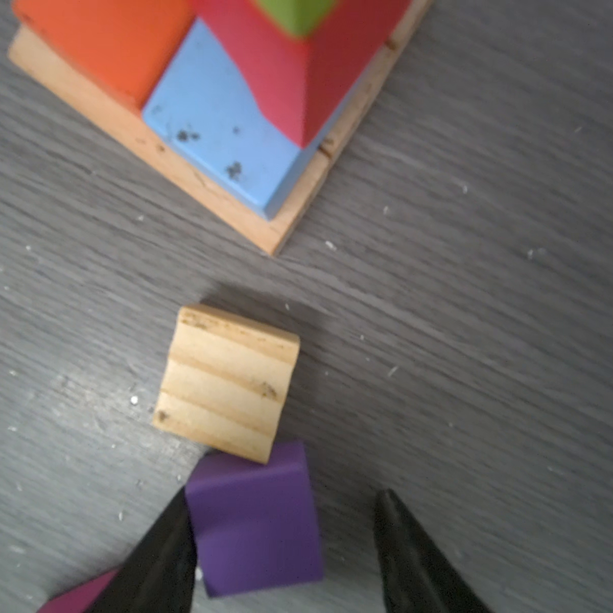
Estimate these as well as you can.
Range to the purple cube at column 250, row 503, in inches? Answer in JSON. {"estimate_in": 3.3}
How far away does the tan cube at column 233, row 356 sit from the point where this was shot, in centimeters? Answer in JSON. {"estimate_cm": 8.2}
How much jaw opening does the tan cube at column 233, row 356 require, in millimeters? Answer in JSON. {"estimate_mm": 29}
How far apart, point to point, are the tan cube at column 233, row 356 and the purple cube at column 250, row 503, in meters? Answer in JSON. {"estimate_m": 0.034}
